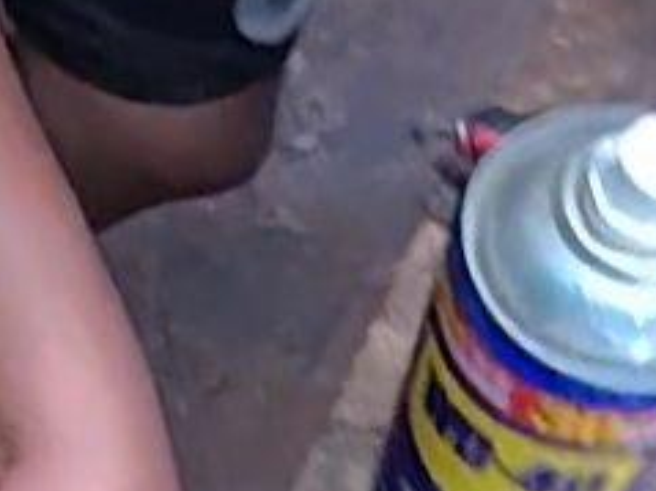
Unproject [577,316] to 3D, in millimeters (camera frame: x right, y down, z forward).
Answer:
(47, 14, 296)

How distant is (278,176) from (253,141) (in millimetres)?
610

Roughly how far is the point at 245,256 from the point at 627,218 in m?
1.279

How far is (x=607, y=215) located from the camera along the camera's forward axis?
291mm

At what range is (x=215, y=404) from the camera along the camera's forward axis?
1364mm

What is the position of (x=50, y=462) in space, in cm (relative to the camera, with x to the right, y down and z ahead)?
(-6.7, 5.3, 37.0)

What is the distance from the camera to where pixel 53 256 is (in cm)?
39.0

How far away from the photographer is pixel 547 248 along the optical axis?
0.298 meters

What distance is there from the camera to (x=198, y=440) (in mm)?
1366

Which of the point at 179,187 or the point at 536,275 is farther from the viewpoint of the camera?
the point at 179,187

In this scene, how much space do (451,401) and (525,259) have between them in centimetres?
4.4

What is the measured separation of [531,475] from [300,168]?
121.7 cm

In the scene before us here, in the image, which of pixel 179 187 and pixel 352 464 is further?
pixel 179 187

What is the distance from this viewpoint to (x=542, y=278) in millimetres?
298

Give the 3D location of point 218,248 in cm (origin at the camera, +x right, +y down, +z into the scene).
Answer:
(-11.0, 0.3, 154.4)

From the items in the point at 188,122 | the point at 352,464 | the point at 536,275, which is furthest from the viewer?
the point at 188,122

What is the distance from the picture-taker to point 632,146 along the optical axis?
0.286 metres

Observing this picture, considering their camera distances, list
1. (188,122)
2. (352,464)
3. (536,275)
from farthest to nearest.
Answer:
(188,122), (352,464), (536,275)

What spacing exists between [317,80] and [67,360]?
1137 mm

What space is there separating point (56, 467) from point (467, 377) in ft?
0.370

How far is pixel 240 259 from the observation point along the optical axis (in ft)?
5.118

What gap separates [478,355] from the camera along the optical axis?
0.307 meters
